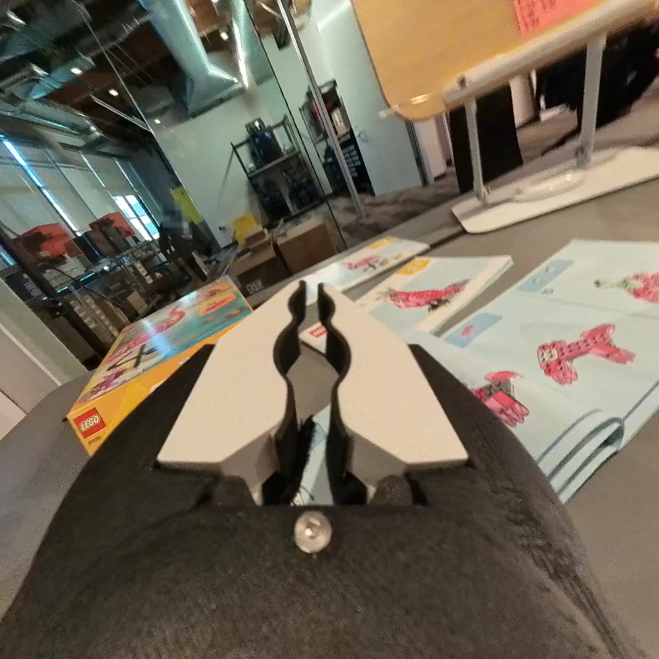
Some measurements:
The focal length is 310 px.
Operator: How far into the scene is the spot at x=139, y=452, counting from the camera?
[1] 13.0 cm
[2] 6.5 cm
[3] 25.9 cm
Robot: 2
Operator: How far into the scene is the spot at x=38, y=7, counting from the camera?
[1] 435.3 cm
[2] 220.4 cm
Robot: 2
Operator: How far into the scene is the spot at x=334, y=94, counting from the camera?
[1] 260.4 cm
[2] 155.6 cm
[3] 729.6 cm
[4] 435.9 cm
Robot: 4
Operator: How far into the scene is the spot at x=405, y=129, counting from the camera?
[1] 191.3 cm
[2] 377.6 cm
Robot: 2
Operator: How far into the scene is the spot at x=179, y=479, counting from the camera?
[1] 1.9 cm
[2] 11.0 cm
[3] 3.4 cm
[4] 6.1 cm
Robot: 4
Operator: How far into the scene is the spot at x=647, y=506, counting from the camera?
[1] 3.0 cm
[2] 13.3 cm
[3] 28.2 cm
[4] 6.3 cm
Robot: 2
